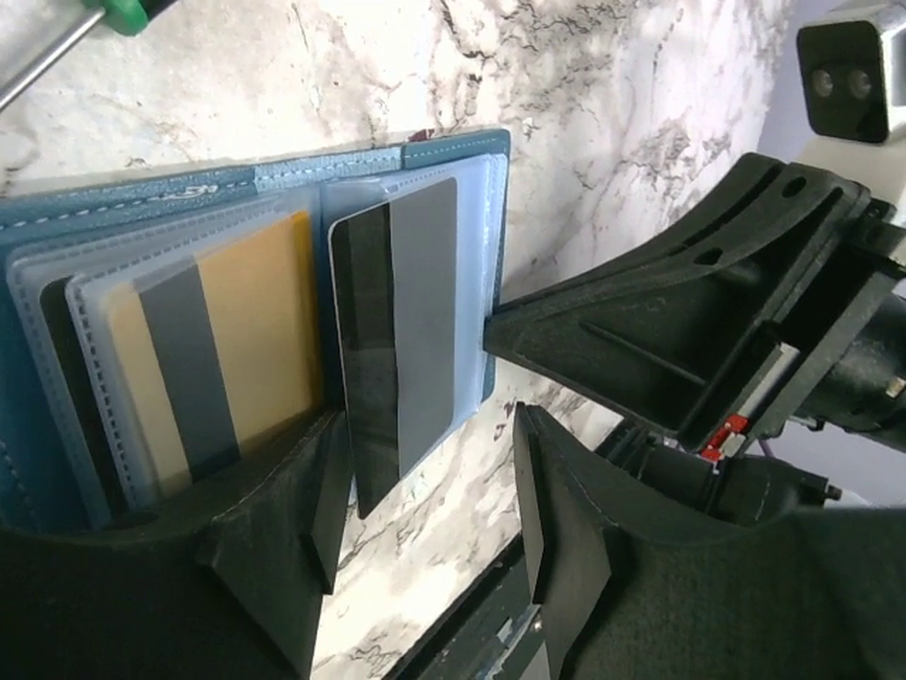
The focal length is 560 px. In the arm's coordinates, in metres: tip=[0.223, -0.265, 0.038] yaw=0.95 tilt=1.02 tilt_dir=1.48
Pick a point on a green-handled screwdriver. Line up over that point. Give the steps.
Green-handled screwdriver: at (133, 24)
Where the gripper would land: (394, 402)
Offset right in the picture: about -0.050 m
Offset up in the picture: about 0.089 m
Picture right, in the arm's axes = (cos(yaw), sin(yaw)) = (cos(0.95), sin(0.95)) = (0.582, 0.813)
Picture up, in the arm's axes = (-sin(yaw), cos(yaw)) = (-0.813, 0.582)
Move = offset right * picture right + offset up * picture up = -0.050 * (0.582, 0.813) + 0.089 * (-0.813, 0.582) = (-0.101, 0.011) m
New position = tip + move = (0.223, -0.265) + (-0.101, 0.011) = (0.122, -0.254) m
Distance to move = sqrt((-0.101)^2 + 0.011^2) = 0.102 m
Lined up already (within 0.02 m)? 0.102 >= 0.02, so no
